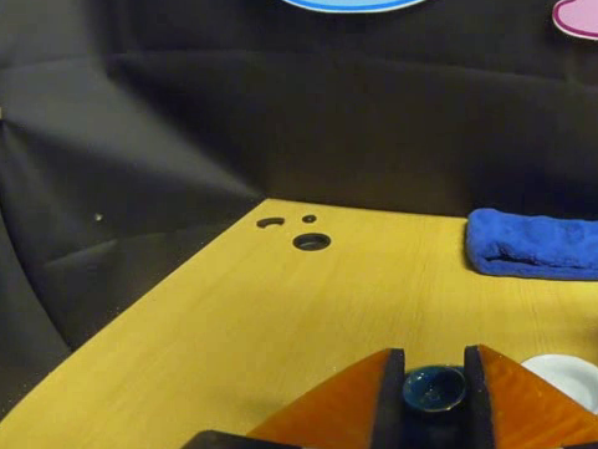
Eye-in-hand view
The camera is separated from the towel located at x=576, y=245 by 47.6cm.
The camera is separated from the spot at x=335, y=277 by 51.3cm.
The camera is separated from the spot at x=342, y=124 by 57.8cm.
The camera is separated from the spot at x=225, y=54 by 55.1cm.
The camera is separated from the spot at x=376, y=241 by 60.5cm.
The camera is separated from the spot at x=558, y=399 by 8.8cm.
